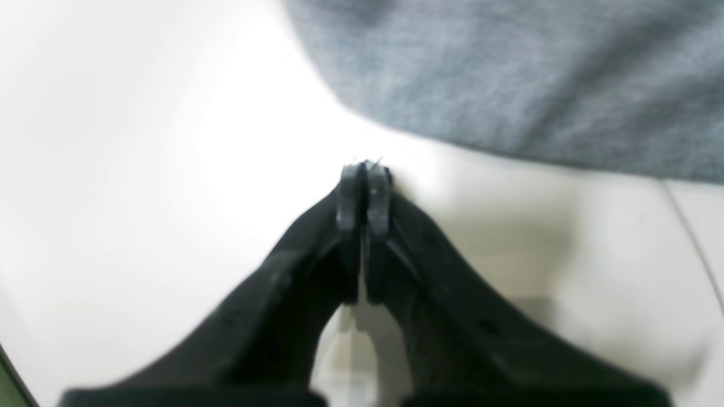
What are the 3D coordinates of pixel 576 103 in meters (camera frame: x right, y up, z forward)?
(0.066, 0.031, 0.099)

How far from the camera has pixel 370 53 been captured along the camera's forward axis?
0.108 m

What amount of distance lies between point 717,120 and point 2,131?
0.267m

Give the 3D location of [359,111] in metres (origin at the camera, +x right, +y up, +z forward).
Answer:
(-0.001, 0.031, 0.112)

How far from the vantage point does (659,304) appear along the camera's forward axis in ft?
0.343

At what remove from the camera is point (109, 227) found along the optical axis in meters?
0.141

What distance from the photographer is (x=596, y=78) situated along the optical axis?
97 mm

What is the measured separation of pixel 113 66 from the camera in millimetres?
126

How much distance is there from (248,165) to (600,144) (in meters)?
0.119

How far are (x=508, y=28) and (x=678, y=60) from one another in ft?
0.162

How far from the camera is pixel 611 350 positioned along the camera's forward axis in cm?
11.0

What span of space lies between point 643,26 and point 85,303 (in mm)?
242

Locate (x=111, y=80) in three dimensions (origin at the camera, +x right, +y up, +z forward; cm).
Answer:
(-9.7, 4.8, 12.7)

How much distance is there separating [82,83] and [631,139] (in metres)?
0.199

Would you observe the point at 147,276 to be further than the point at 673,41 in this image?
Yes

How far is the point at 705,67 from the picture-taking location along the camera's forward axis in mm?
91

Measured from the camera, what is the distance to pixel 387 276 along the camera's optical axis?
88mm

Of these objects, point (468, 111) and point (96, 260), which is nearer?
point (468, 111)

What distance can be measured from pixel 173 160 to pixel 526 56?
0.131 meters

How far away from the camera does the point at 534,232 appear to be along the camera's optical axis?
0.108 m

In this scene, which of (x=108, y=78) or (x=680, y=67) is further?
(x=108, y=78)
